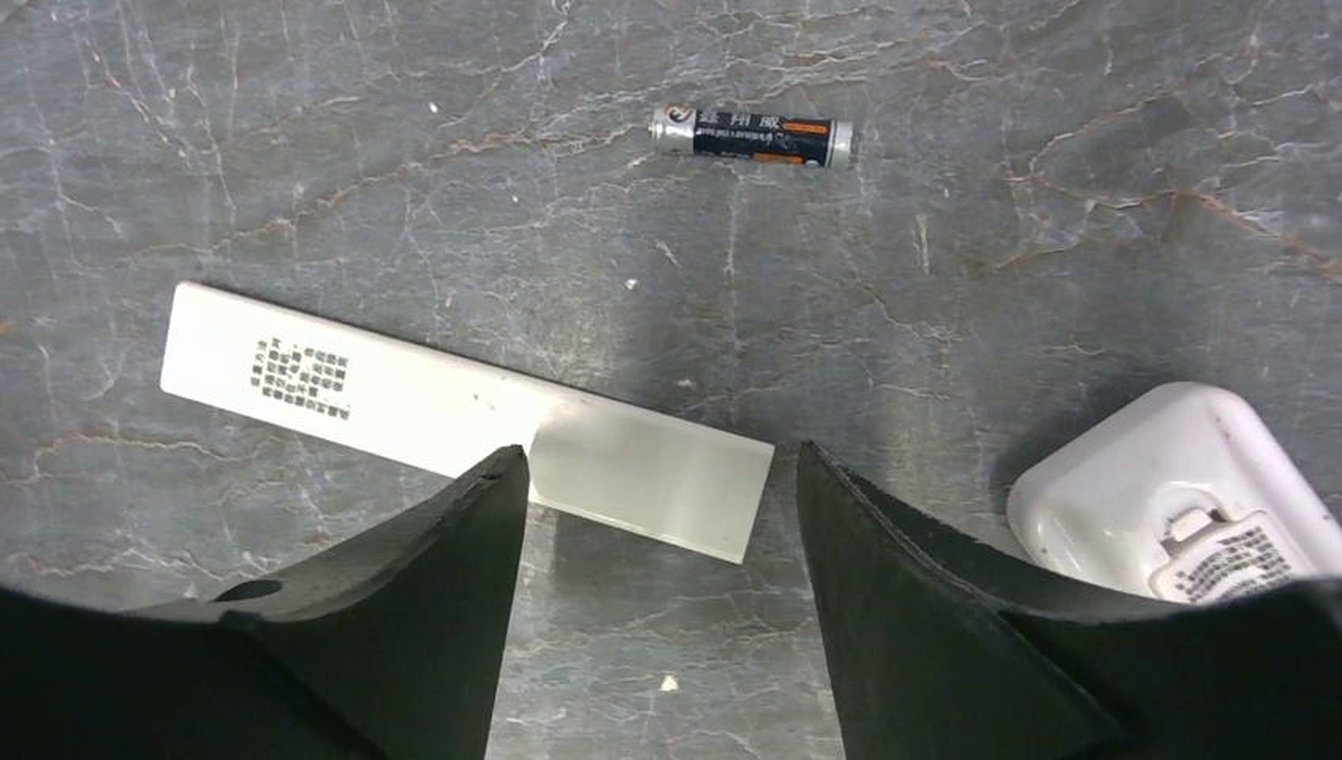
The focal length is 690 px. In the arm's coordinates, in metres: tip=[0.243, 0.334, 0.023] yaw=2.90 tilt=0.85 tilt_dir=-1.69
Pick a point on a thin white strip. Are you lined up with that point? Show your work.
Thin white strip: at (635, 467)
Spot straight below the gripper: (666, 455)
Offset right in the picture ≈ -0.007 m
Offset up in the picture ≈ -0.004 m
Picture right, in the arm's axes = (cos(yaw), sin(yaw)) = (cos(2.90), sin(2.90)) = (-0.971, 0.239)
Picture up, in the arm's axes = (-sin(yaw), cos(yaw)) = (-0.239, -0.971)
Move = offset right × picture right + offset up × picture up = -0.007 × (-0.971, 0.239) + (-0.004) × (-0.239, -0.971) = (0.008, 0.002) m
Target = tip + move = (0.243, 0.334) + (0.008, 0.002) = (0.251, 0.336) m
Distance to move = √(0.008² + 0.002²) = 0.008 m
Lined up (within 0.02 m)? 0.008 < 0.02, so yes
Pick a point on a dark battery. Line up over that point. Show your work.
Dark battery: at (706, 133)
Spot straight below the gripper: (666, 455)
Offset right in the picture ≈ 0.011 m
Offset up in the picture ≈ 0.070 m
Picture right, in the arm's axes = (cos(yaw), sin(yaw)) = (cos(2.90), sin(2.90)) = (-0.971, 0.239)
Picture up, in the arm's axes = (-sin(yaw), cos(yaw)) = (-0.239, -0.971)
Move = offset right × picture right + offset up × picture up = 0.011 × (-0.971, 0.239) + 0.070 × (-0.239, -0.971) = (-0.027, -0.065) m
Target = tip + move = (0.243, 0.334) + (-0.027, -0.065) = (0.216, 0.269) m
Distance to move = √((-0.027)² + (-0.065)²) = 0.070 m
Lined up before the move (within 0.02 m)? 0.070 ≥ 0.02, so no
